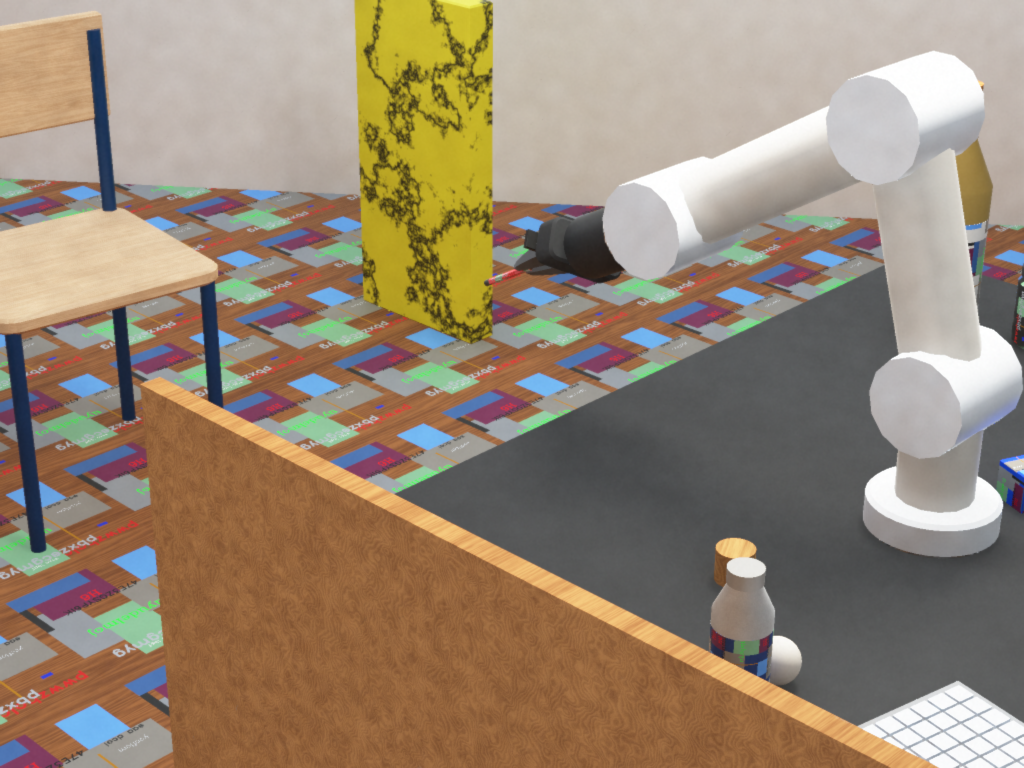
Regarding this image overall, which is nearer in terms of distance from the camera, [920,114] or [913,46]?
[920,114]

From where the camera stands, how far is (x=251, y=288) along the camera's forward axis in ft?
14.676

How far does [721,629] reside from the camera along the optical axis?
1432 millimetres

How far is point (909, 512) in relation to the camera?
5.555 ft

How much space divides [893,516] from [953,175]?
0.316 metres

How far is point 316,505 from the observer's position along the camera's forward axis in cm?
140.8

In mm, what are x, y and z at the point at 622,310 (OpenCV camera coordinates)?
(261, -174, 4365)

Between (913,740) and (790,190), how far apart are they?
1.714ft

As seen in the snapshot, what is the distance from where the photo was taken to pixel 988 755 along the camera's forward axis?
1.394 m

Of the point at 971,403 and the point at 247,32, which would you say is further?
the point at 247,32

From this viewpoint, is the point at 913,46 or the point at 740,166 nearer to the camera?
the point at 740,166

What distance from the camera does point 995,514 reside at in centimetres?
169.5

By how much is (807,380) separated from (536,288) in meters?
2.479

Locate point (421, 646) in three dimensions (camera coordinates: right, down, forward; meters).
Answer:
(-0.067, 0.194, 1.368)

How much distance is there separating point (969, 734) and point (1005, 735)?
27 mm

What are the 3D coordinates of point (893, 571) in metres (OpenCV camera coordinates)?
(0.344, 0.169, 1.666)

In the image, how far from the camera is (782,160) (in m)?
1.666

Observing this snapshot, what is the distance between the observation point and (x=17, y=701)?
2.928 m

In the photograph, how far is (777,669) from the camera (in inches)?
58.34

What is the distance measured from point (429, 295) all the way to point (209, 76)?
1170mm

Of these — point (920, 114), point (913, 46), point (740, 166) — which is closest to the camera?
point (920, 114)

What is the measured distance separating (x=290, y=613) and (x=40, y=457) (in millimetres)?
2323

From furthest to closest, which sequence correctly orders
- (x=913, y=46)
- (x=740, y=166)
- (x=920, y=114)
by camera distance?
1. (x=913, y=46)
2. (x=740, y=166)
3. (x=920, y=114)
